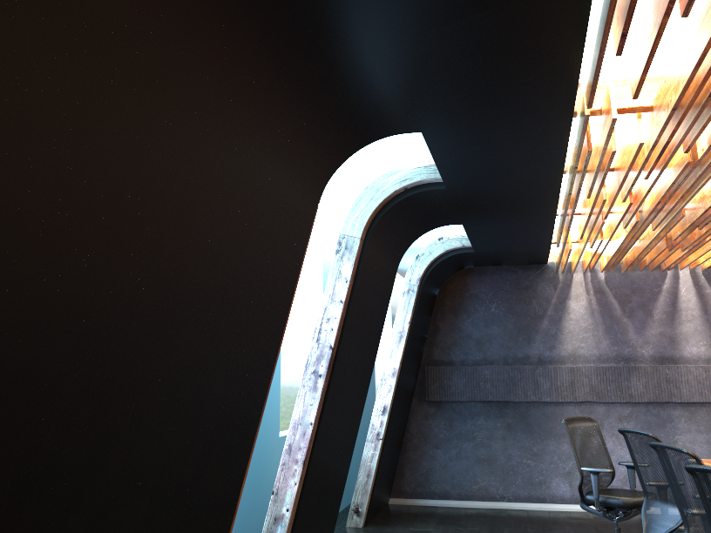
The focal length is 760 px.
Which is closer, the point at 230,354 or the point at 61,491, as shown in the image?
the point at 61,491

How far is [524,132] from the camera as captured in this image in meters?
4.59

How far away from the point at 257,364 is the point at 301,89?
1.57m

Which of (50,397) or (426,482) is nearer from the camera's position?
(50,397)

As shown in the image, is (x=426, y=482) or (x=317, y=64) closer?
(x=317, y=64)

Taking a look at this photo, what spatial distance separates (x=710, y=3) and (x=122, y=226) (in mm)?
2385

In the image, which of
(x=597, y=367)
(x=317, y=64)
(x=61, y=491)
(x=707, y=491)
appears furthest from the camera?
(x=597, y=367)

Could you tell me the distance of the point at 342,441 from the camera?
687 cm

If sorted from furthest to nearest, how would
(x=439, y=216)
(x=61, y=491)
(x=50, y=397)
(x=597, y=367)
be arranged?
(x=597, y=367), (x=439, y=216), (x=61, y=491), (x=50, y=397)

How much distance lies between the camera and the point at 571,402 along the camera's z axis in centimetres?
1024

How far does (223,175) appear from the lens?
3.27 metres

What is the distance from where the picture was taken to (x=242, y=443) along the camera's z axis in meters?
4.35

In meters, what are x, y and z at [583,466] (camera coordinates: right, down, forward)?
(2.12, 1.83, 7.51)

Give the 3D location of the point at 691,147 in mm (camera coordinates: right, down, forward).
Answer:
(1979, -701, 4499)

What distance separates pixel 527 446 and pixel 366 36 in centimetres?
807

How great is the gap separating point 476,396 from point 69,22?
9061 millimetres

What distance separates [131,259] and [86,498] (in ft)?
2.87

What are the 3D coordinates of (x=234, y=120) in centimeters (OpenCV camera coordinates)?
(-52, -63, 323)

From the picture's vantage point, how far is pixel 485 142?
4777 mm

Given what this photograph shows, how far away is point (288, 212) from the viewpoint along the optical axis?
4.18 metres

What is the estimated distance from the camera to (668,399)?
998 cm

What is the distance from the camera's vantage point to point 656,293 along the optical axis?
10.2 metres

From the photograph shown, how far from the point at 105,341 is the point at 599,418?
338 inches
